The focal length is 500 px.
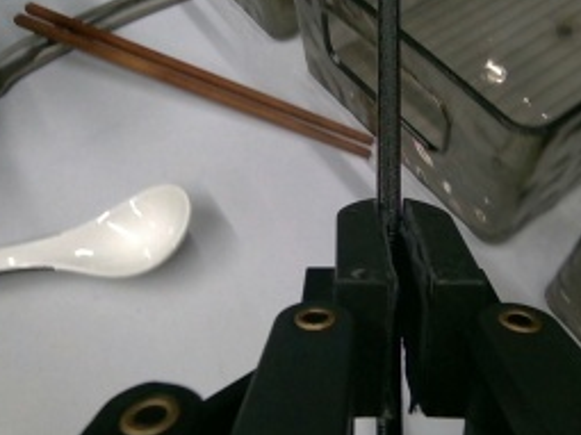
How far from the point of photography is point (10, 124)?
0.305m

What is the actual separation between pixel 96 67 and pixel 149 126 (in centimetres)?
7.0

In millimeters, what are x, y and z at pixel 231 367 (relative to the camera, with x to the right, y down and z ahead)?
(-23, 60, 203)

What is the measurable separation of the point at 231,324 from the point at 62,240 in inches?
3.52

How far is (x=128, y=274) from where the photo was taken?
0.220 metres

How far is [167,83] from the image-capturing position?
290mm

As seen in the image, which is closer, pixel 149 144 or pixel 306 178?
pixel 306 178

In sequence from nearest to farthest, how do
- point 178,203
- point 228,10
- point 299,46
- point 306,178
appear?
point 178,203 < point 306,178 < point 299,46 < point 228,10

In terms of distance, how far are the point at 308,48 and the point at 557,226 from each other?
0.151 m

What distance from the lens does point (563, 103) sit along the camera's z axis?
0.774 ft

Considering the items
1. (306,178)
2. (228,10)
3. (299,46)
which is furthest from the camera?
(228,10)

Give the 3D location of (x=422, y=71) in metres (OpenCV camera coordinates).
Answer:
(0.047, -0.052, 0.172)

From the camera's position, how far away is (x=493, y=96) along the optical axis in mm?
246

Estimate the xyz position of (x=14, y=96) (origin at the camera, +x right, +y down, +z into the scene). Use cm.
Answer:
(-16.8, -7.4, 31.8)

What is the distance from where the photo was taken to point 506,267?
20.0cm

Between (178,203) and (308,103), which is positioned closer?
(178,203)

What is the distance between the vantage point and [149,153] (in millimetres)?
272

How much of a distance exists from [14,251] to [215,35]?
170 millimetres

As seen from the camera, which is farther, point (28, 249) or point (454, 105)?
point (28, 249)

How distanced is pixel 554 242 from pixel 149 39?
26.8 centimetres

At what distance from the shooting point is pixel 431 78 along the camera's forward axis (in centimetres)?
17.0

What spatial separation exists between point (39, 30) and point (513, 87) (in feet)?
0.942

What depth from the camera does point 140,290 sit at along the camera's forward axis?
9.06 inches
